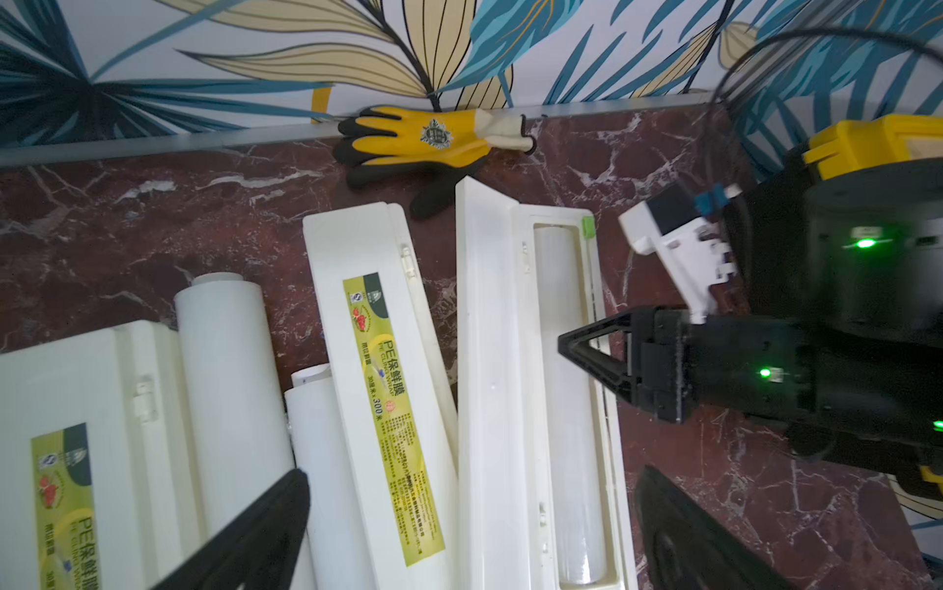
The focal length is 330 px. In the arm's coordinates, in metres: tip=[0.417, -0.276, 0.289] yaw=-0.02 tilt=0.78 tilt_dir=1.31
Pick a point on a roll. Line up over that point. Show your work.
Roll: pixel (566, 408)
Going straight down, the gripper lands at: (419, 428)
Offset right in the picture ≈ 0.136 m
Offset up in the picture ≈ 0.013 m
Picture right, in the arm's axes = (cos(yaw), sin(yaw)) = (cos(-0.02), sin(-0.02)) = (1.000, -0.020)
Picture up, in the arm's axes = (-sin(yaw), cos(yaw)) = (0.020, 1.000)
Move = offset right × picture right + offset up × picture up = 0.136 × (1.000, -0.020) + 0.013 × (0.020, 1.000) = (0.136, 0.010) m
Goal = tip + move = (0.417, -0.276) + (0.136, 0.010) = (0.553, -0.266) m
Distance to move = √(0.136² + 0.010²) = 0.136 m
Already lined up (within 0.02 m)? 0.136 ≥ 0.02, so no
